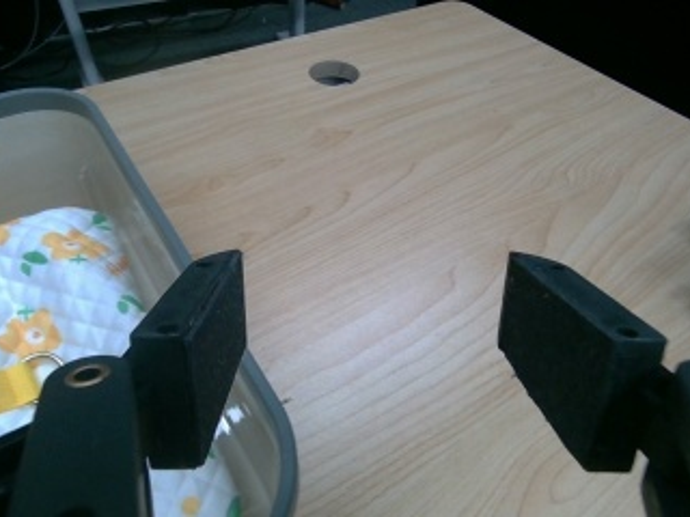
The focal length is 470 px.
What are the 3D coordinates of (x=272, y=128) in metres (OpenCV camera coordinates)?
(-0.061, -0.109, 0.387)

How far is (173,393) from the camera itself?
0.227 ft

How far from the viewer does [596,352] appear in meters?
0.072

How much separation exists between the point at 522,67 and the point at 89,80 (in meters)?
1.365

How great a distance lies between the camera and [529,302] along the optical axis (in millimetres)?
91

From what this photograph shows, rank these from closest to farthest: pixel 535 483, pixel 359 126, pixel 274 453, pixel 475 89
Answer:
1. pixel 274 453
2. pixel 535 483
3. pixel 359 126
4. pixel 475 89

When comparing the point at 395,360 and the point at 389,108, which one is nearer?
the point at 395,360

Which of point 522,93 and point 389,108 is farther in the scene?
point 522,93

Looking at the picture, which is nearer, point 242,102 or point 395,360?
point 395,360

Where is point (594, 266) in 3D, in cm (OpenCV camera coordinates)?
(16.5, 0.5, 31.6)

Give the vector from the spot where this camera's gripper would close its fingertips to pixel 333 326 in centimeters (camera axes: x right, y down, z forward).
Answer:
(-1.4, 3.3, 15.7)

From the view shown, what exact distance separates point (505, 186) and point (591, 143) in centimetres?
11.2

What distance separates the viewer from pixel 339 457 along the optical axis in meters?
0.224

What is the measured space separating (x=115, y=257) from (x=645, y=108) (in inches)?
19.03

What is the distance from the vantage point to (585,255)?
1.056ft

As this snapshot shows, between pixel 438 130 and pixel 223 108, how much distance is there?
187 mm

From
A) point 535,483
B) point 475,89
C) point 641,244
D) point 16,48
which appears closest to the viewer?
point 535,483

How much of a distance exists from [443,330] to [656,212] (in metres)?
0.210

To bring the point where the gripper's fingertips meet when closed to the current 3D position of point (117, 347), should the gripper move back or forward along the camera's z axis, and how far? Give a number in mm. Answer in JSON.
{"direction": "forward", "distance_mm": 97}

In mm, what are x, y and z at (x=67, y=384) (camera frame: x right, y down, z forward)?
(-38, 17, 62)

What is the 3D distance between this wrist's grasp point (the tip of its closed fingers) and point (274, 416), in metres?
0.059

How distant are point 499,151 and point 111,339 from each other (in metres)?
0.322

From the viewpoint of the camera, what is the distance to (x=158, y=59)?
5.477 feet

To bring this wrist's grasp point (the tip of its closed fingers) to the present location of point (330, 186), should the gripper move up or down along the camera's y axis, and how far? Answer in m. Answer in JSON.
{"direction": "up", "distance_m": 0.060}

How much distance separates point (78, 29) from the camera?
1.329 metres

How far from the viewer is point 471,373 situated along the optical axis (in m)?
0.258

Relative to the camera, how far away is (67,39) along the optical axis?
5.412 feet
